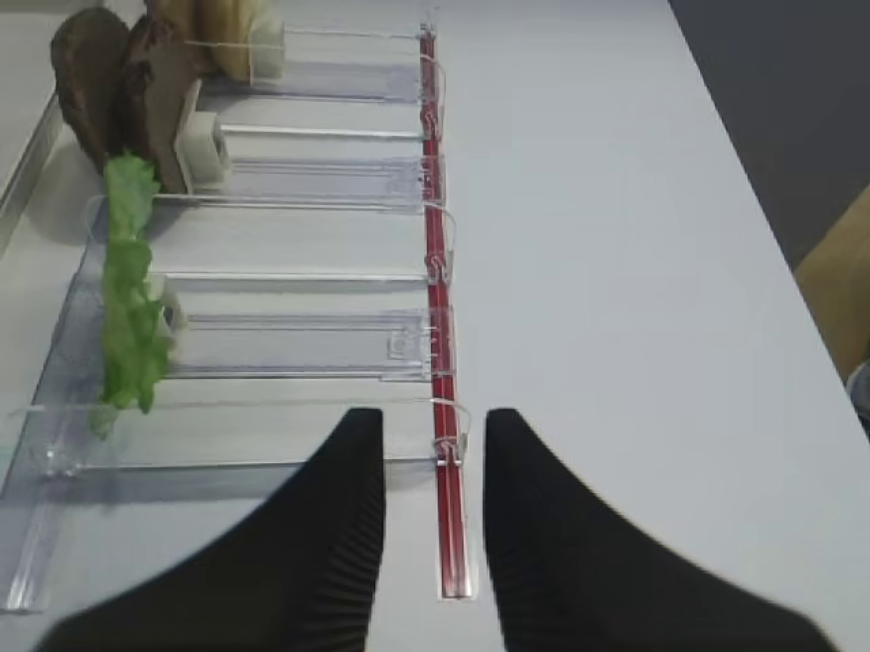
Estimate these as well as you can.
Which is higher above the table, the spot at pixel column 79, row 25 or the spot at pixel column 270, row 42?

spot at pixel column 79, row 25

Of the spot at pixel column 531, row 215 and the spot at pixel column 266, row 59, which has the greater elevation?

spot at pixel column 266, row 59

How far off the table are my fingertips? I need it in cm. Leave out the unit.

17.3

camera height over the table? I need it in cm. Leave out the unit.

28.6

